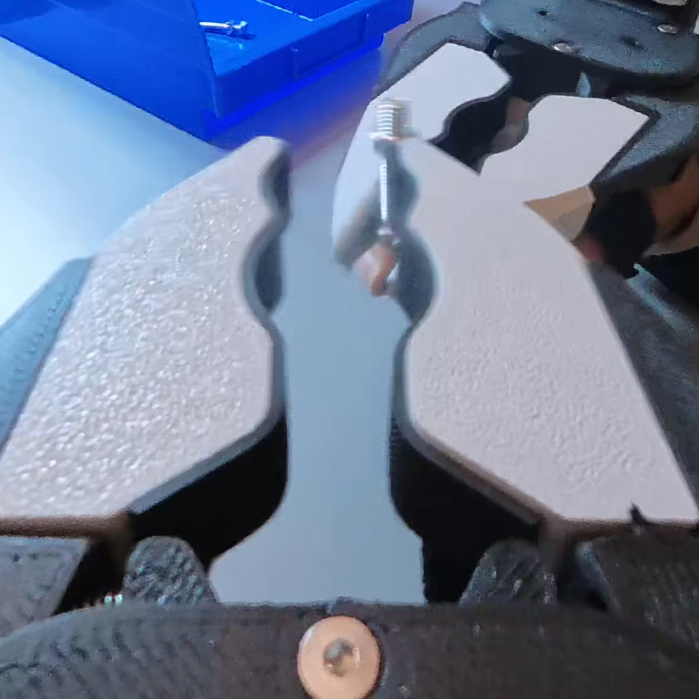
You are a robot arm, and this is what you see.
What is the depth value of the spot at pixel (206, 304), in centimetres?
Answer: Maybe 8.8 centimetres.
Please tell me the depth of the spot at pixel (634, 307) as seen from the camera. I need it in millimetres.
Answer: Its depth is about 89 millimetres.
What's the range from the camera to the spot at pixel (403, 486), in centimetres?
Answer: 8.2 centimetres, roughly.
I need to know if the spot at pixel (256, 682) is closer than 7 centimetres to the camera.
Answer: Yes.
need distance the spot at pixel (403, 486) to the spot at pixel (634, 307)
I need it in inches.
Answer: Just about 1.5 inches.
